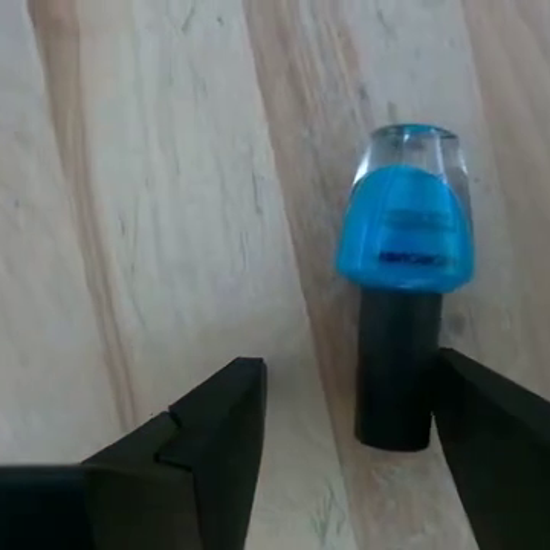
What distance is the dark cap near (399, 384) from the robot's fingertips? Answer in centimeters.
1.6 centimetres.
The blue nail polish bottle near (407, 229): nearer than 1 centimetre to the end effector's fingertips?
No.
